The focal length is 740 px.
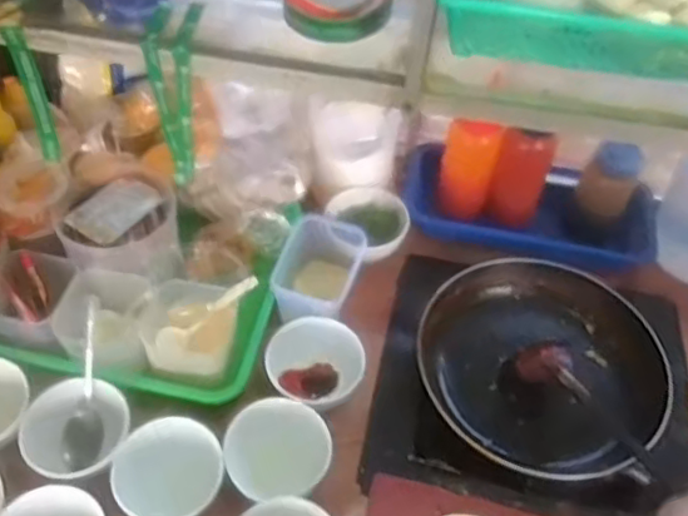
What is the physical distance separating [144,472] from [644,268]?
0.577 m

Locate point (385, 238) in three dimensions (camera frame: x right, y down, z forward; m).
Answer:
(0.047, -0.023, 0.849)

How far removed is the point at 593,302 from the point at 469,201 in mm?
179

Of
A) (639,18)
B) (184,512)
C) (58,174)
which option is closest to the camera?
(639,18)

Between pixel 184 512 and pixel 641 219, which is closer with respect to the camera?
pixel 184 512

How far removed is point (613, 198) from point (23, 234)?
0.633 metres

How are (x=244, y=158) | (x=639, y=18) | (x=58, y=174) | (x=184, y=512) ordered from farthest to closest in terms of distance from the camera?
(x=244, y=158) > (x=58, y=174) > (x=184, y=512) > (x=639, y=18)

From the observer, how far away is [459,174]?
85.2 centimetres

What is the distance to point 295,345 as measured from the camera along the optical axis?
73.9 centimetres

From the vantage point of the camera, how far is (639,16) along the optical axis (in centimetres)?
47.8

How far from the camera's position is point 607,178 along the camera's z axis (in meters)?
0.822

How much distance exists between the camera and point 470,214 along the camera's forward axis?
0.880 metres

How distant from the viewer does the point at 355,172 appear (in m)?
0.854

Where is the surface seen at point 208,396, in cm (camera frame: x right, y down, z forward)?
(-12.9, 13.1, 69.9)

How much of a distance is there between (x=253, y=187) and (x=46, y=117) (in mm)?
256

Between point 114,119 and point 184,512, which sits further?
point 114,119

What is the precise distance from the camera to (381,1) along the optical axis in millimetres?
560

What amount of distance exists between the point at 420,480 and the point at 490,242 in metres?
0.288

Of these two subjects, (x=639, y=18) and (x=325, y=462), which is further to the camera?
(x=325, y=462)

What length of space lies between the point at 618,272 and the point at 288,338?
382 millimetres

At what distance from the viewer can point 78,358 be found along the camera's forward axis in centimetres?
69.6

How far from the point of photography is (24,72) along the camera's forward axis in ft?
1.876

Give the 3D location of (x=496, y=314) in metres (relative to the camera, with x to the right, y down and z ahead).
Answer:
(0.162, 0.060, 0.797)
